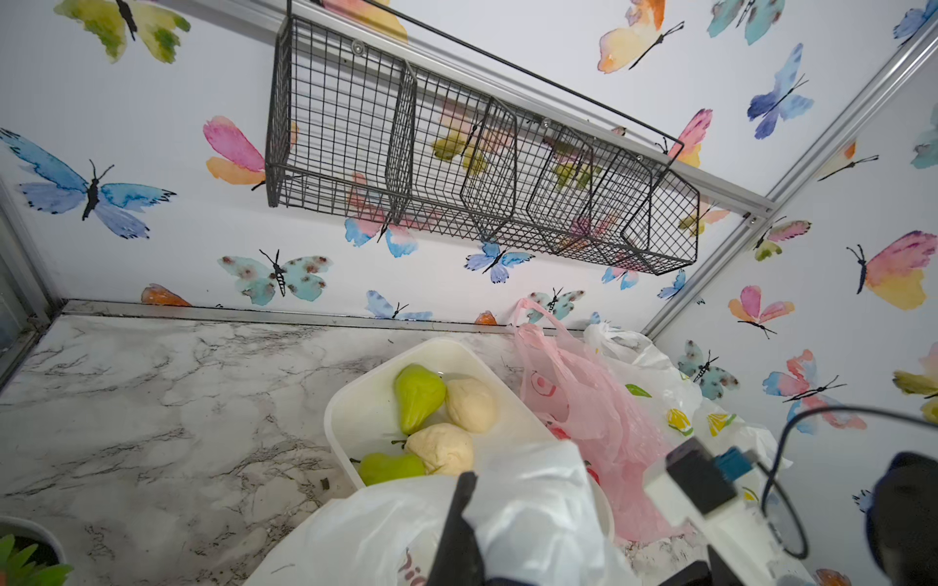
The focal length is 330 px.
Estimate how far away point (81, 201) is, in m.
0.378
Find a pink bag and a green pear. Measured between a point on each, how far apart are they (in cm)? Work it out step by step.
Pink bag: at (571, 391), depth ≈ 45.8 cm
Green pear: at (418, 385), depth ≈ 46.1 cm
Difference in the image plane ≈ 21.4 cm
Depth difference = 46.1 - 45.8 = 0.3 cm
Total distance = √(difference in the image plane² + depth difference²) = √(21.4² + 0.3²) = 21.4 cm
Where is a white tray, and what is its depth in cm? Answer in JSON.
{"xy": [363, 428], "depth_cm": 46.2}
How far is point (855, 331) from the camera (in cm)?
60.3
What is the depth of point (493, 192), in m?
0.504
